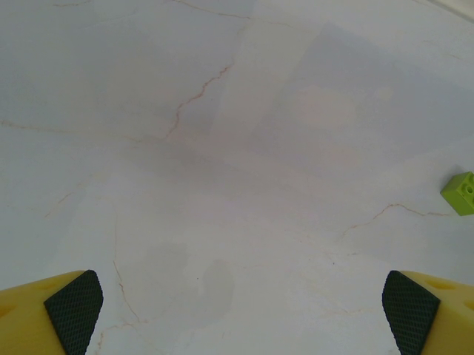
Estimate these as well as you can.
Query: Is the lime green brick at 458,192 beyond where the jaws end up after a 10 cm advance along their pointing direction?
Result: Yep
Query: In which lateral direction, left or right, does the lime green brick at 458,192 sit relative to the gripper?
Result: Right
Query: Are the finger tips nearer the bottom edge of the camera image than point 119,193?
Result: Yep
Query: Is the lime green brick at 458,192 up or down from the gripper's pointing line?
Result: Down
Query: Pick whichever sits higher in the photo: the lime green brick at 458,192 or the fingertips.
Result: The lime green brick at 458,192
